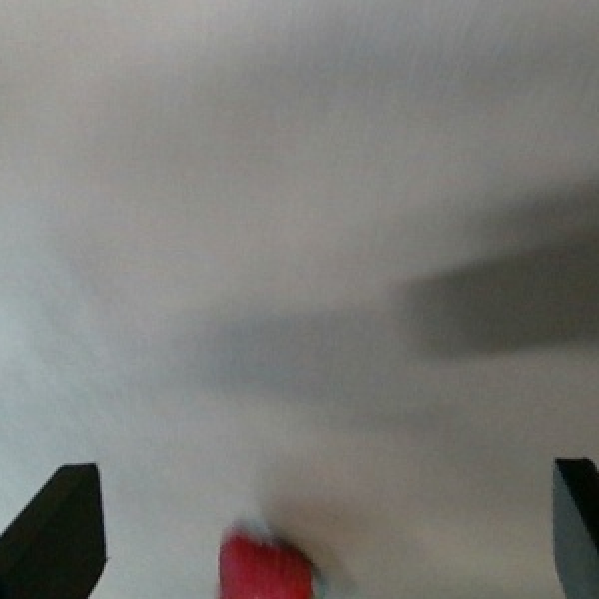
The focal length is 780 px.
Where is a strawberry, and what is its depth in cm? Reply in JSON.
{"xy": [270, 586], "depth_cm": 24.6}
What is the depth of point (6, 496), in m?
0.353
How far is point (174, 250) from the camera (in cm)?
21.9
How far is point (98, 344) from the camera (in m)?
0.259
